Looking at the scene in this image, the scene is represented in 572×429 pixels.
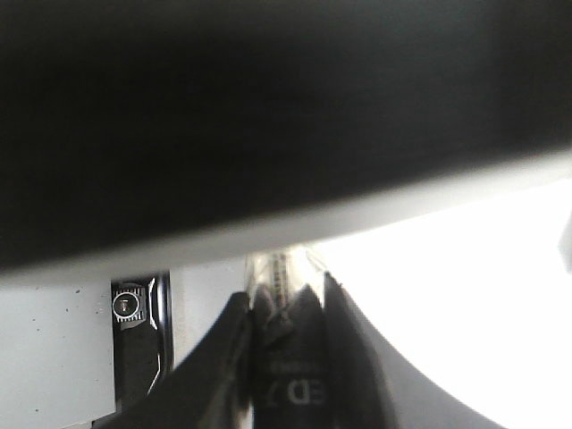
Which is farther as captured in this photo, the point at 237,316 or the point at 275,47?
the point at 275,47

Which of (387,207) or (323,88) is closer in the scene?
(323,88)

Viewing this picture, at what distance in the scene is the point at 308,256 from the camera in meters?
0.134

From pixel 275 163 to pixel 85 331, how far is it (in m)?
0.743

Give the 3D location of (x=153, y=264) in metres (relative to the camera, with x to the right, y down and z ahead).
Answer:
(-0.051, 0.024, 0.174)

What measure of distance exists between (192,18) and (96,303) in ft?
2.578

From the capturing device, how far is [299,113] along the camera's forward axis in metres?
0.142

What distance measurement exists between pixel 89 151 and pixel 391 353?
114 millimetres

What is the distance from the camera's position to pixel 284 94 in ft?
0.465

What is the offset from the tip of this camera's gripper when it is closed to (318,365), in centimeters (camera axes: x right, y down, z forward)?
(0.4, 0.1, -2.5)

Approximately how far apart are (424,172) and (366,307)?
0.580 ft

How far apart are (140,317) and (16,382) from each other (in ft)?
1.158

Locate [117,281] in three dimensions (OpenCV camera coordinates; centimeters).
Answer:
(-33.8, 15.7, 90.3)

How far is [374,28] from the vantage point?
0.621ft

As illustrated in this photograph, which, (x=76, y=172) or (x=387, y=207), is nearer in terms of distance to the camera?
(x=76, y=172)

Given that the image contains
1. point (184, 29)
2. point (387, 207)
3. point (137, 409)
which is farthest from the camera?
point (387, 207)

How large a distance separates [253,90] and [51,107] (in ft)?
0.217

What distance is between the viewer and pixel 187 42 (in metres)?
0.141

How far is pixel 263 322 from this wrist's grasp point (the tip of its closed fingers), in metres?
0.019

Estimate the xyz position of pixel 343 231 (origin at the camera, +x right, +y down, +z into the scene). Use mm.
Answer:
(23, 10, 164)

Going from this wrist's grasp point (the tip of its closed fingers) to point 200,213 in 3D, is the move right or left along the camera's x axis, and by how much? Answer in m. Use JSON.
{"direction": "left", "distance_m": 0.031}

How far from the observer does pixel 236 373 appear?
81 millimetres

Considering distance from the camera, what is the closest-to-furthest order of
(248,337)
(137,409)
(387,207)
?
(137,409), (248,337), (387,207)

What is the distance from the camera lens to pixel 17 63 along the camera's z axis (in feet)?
0.473

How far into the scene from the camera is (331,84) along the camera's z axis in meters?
0.142

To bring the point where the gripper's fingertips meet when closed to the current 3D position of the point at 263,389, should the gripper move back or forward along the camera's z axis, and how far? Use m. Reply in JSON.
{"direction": "back", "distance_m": 0.028}

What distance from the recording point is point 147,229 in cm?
15.4
